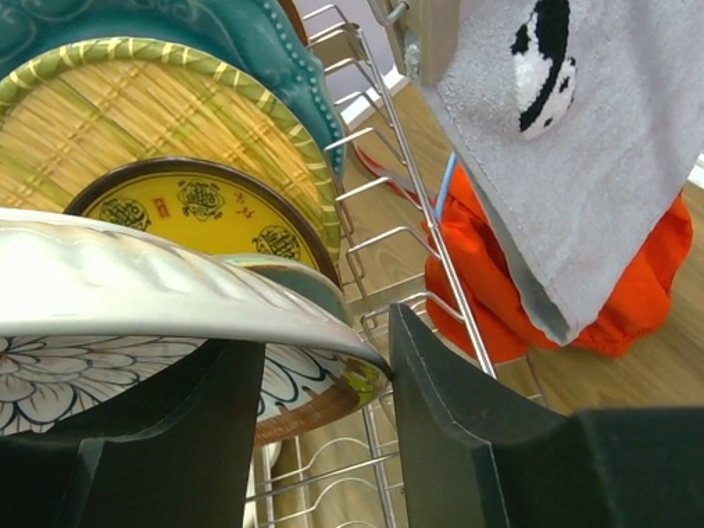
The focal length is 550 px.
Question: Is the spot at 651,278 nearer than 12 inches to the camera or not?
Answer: no

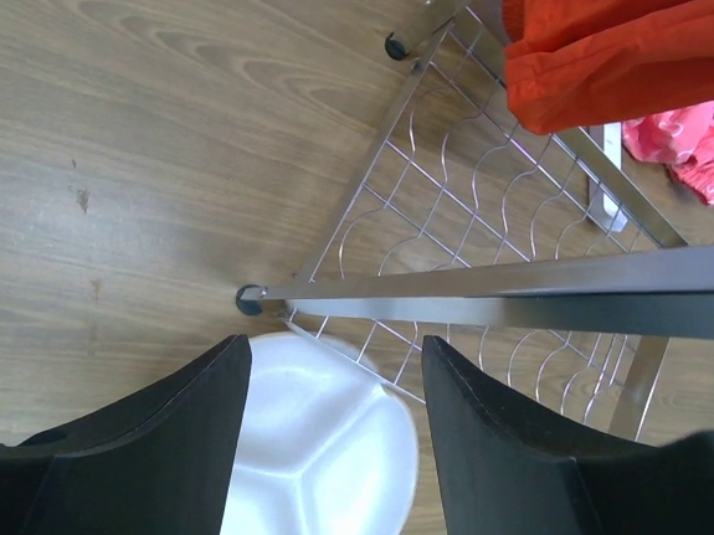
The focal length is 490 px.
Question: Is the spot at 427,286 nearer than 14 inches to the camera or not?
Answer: yes

